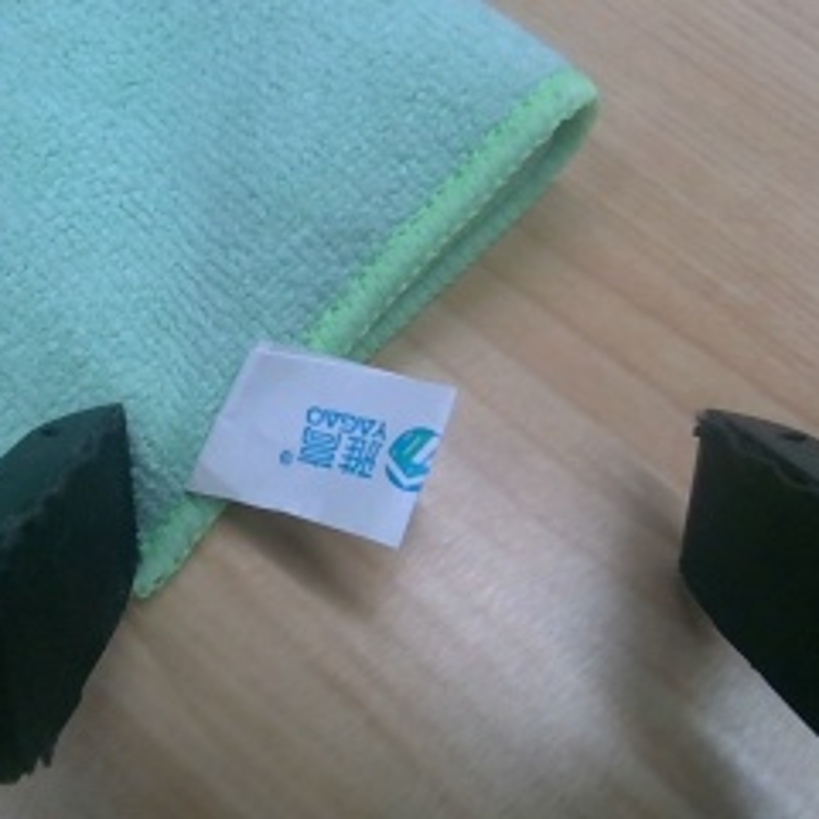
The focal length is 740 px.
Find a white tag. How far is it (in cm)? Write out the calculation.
Location: (319, 448)
Edge pixels: (223, 411), (427, 468)
Span in the image = sqrt((427 - 223)^2 + (468 - 411)^2) = 212 px
Actual span ≈ 2.6 cm
Distance = focal length * actual span / span in the image = 740 * 2.6 / 212 = 9.1 cm
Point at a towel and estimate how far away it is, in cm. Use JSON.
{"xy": [59, 196], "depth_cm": 10.7}
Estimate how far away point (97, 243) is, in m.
0.103
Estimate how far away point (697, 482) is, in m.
0.086
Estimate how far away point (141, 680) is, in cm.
9.7
